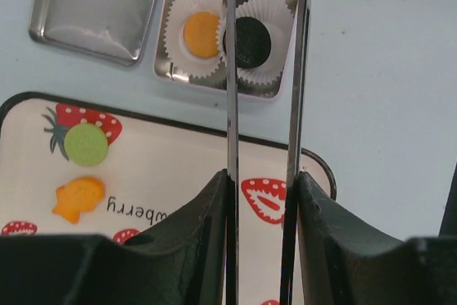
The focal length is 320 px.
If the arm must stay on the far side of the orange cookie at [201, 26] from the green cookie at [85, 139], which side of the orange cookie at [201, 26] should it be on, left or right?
right
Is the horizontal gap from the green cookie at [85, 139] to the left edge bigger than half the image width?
no
